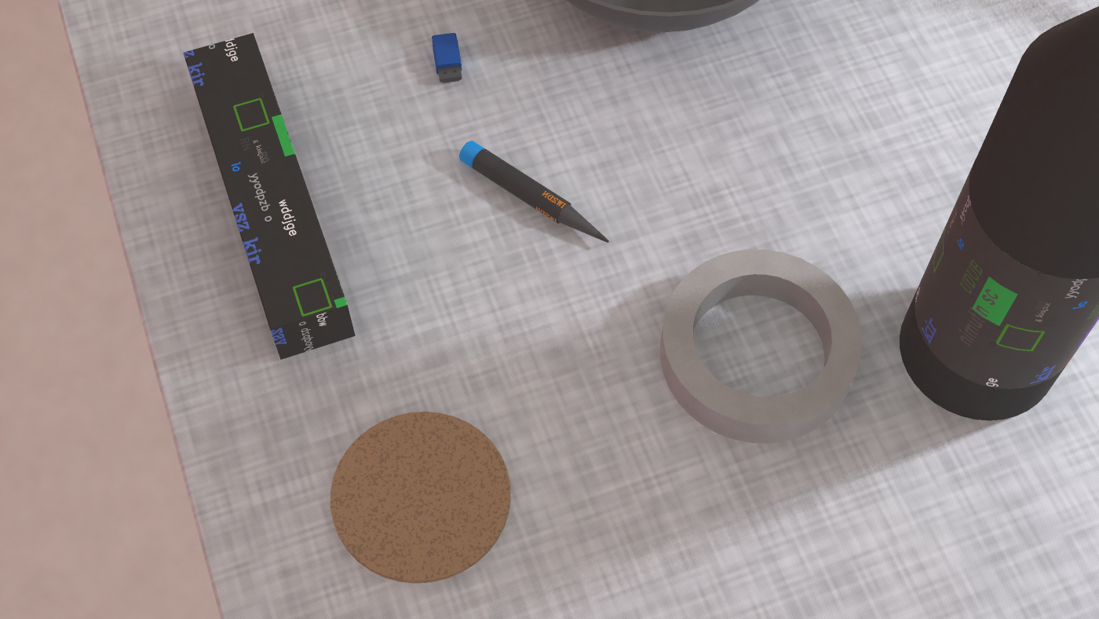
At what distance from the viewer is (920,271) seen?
843 mm

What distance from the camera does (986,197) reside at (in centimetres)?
66.3

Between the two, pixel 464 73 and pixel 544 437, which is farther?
pixel 464 73

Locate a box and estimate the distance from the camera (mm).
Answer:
(269,197), 822 mm

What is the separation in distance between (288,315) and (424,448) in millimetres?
103

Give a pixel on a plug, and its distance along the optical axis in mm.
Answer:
[447, 57], 905 mm

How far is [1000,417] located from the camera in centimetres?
79.5

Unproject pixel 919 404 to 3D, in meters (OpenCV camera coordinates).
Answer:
(0.204, 0.053, 0.802)

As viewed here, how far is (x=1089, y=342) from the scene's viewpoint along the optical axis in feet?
2.694

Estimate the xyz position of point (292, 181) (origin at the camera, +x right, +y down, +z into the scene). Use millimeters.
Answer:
(-146, -73, 828)

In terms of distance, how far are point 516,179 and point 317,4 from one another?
19.5 cm

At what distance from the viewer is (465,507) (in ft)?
2.522

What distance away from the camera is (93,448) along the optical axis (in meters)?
1.750

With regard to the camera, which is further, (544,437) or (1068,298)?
(544,437)

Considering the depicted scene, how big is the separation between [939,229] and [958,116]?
0.085 meters

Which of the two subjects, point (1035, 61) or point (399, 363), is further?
point (399, 363)

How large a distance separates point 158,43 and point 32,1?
4.232ft

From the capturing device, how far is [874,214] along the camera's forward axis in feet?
2.828

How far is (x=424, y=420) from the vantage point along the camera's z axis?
0.793 metres
